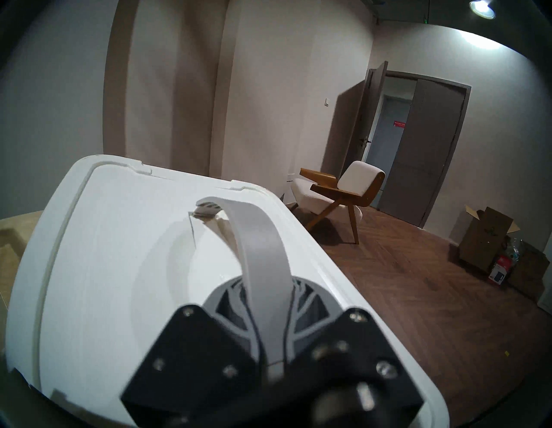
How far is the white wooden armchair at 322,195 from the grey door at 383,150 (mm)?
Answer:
A straight line from the white wooden armchair at 322,195 to the grey door at 383,150 would be 3689 millimeters long.
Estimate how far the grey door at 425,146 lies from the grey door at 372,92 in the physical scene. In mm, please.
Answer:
The actual distance between the grey door at 372,92 and the grey door at 425,146 is close to 1060 millimeters.
